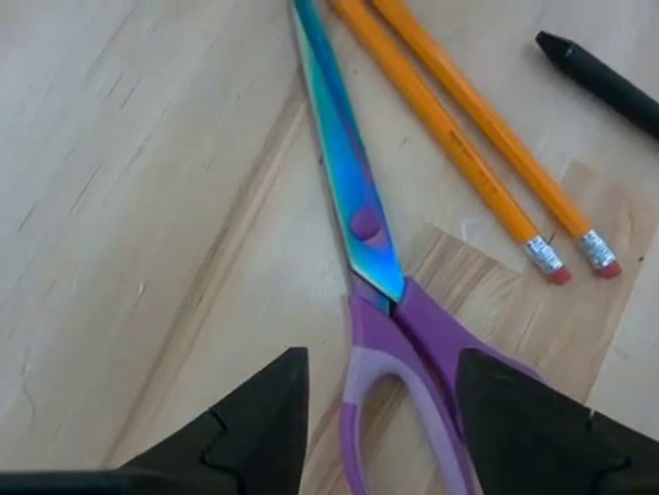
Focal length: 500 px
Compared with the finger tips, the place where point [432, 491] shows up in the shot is lower.
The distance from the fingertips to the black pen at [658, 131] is 6.1 inches.
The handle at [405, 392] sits 6.6 inches from the camera.
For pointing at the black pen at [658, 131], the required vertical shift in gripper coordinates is up.
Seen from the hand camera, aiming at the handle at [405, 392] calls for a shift down.
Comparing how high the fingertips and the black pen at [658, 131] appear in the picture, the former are lower.
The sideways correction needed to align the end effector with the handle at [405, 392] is 0.5 inches right.
